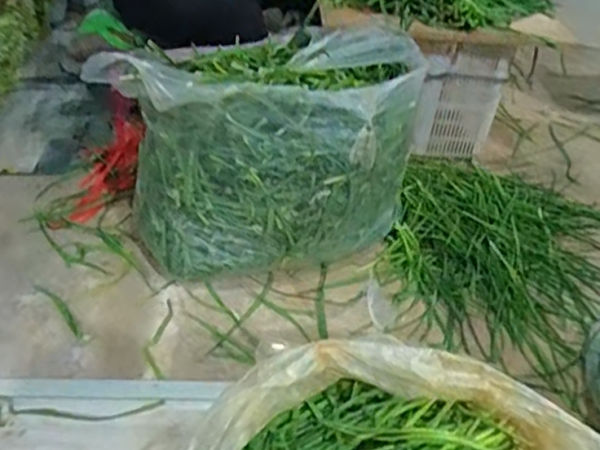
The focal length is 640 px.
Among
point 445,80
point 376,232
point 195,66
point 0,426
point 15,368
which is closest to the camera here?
point 0,426

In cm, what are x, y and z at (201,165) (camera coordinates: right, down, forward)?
(-17.1, -10.4, 110.8)

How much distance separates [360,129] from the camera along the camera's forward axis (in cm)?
105.9

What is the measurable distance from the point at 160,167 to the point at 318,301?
382 millimetres

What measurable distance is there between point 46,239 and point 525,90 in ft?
5.312

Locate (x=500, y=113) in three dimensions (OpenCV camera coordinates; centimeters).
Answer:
(61.6, -34.3, 196.5)

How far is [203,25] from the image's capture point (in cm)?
140.5

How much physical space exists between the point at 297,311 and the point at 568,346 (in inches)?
19.63

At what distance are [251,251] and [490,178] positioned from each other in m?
0.660

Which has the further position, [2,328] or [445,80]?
[445,80]

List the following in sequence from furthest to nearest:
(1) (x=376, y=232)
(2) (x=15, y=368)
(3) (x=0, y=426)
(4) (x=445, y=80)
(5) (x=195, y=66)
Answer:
(4) (x=445, y=80) → (1) (x=376, y=232) → (5) (x=195, y=66) → (2) (x=15, y=368) → (3) (x=0, y=426)

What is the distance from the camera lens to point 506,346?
115.6 centimetres

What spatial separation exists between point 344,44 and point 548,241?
0.624 metres

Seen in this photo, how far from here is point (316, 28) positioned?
1.341 meters

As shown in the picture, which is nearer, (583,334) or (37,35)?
(583,334)

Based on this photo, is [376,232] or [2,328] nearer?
[2,328]

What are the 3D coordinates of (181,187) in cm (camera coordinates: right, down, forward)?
(-21.2, -6.6, 114.0)

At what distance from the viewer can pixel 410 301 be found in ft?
3.969

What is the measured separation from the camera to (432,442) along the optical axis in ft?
2.885

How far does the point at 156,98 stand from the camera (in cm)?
105.1

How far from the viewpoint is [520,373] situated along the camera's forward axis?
1.100 metres

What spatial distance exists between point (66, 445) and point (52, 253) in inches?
16.47

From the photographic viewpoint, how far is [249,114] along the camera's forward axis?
3.453 ft
